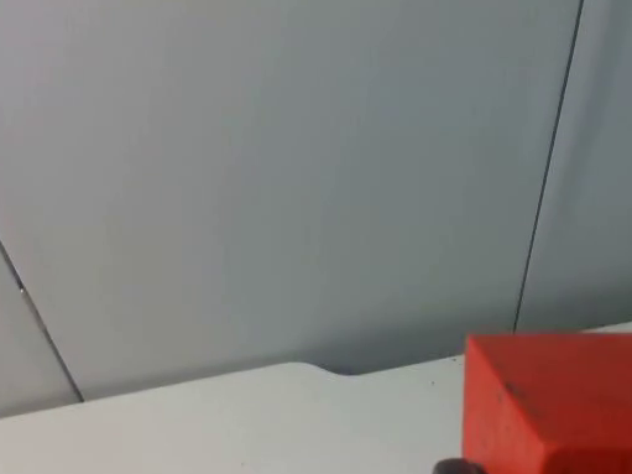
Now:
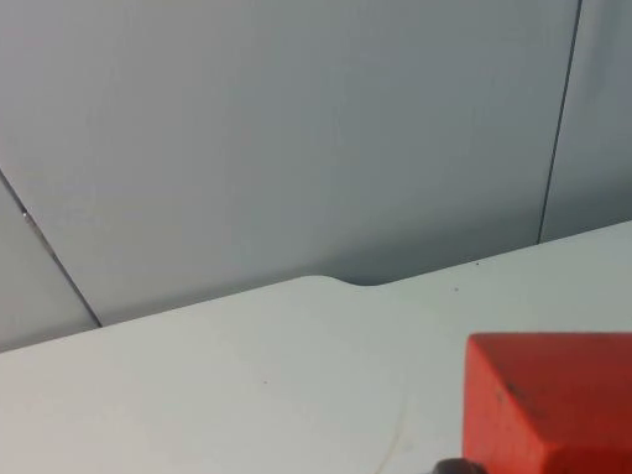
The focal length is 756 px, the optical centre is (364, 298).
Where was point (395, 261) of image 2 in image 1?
[376, 352]
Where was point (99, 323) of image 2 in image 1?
[81, 398]
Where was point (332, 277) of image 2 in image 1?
[315, 365]
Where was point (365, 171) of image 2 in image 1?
[354, 266]
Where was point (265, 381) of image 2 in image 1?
[243, 464]
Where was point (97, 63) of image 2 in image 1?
[113, 154]
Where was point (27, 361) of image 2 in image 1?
[7, 433]
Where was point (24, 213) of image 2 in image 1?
[21, 289]
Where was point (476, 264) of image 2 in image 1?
[454, 359]
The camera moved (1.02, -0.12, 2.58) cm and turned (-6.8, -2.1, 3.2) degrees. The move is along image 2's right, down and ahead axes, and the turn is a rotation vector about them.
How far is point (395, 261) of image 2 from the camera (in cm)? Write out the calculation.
In image 1: (376, 352)
Lens distortion: small
With the camera's turn undone = (376, 352) rotated by (6.8, 2.1, -3.2) degrees = (404, 261)
Shift in x = 404 - 395 = 9 px, too small to triangulate
Estimated depth: about 70.6 cm
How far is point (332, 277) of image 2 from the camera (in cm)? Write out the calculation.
In image 1: (315, 365)
Lens distortion: small
With the camera's turn undone = (315, 365) rotated by (6.8, 2.1, -3.2) degrees = (344, 277)
Shift in x = 344 - 332 = 12 px
Pixels from centre = 344 - 364 = -20 px
Depth = (focal length * move right - pixels from centre * move ahead) / shift = (756 * 1.02 - (-20) * 2.58) / 12 = (771.12 - (-51.6)) / 12 = 822.72 / 12 = 68.6 cm
